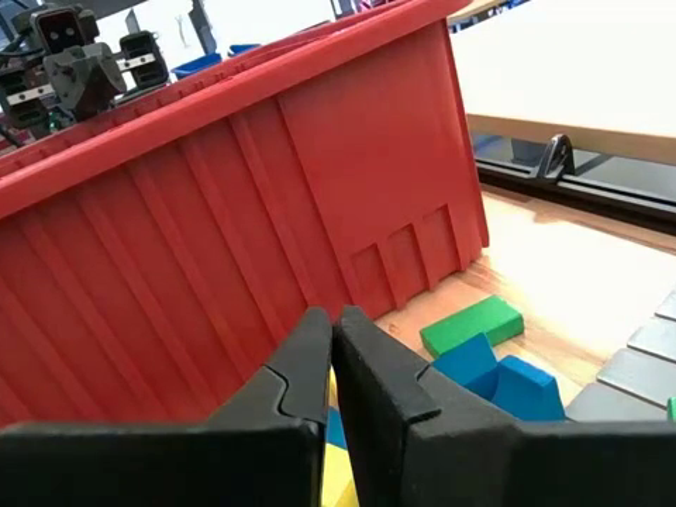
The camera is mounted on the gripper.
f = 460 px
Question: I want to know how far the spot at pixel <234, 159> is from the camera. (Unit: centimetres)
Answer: The camera is 25.3 cm from the spot at pixel <234, 159>.

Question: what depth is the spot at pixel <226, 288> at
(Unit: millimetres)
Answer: Around 276 mm.

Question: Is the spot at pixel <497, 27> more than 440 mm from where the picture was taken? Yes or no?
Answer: yes

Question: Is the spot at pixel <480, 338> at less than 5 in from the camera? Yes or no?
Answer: no

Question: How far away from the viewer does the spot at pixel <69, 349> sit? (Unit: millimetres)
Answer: It's about 239 mm away.

